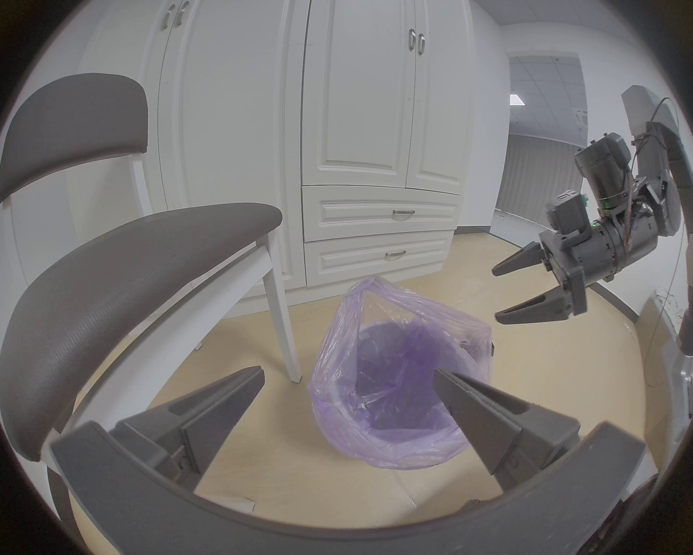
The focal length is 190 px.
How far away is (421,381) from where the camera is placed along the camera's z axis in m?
0.317

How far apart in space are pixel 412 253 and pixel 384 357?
2.061ft

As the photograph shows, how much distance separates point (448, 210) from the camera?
2.631ft

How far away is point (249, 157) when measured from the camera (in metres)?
0.417

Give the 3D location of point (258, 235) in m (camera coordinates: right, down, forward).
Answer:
(-0.100, -0.049, 0.199)

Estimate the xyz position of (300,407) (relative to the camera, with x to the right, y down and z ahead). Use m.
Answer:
(-0.113, 0.319, 0.397)

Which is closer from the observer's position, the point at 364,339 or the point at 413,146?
the point at 364,339

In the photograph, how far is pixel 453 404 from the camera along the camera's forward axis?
2.62 inches

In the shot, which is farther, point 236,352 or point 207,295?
point 236,352

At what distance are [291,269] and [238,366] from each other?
0.359m

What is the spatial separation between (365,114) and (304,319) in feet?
2.390

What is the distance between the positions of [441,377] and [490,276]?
129.7 cm

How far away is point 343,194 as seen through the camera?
0.579 m

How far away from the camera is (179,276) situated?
10.4 cm

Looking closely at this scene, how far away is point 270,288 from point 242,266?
92 mm

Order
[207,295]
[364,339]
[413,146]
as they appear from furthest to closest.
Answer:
[413,146], [364,339], [207,295]

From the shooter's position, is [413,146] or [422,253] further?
[422,253]

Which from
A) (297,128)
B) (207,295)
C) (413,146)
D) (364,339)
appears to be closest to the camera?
(207,295)

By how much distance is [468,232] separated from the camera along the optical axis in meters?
1.868

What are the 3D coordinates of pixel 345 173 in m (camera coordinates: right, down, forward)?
(-0.001, -0.333, 0.548)

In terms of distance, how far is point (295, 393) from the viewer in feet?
1.408

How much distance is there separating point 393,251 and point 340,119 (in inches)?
21.38

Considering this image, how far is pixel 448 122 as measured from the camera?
1.889 ft
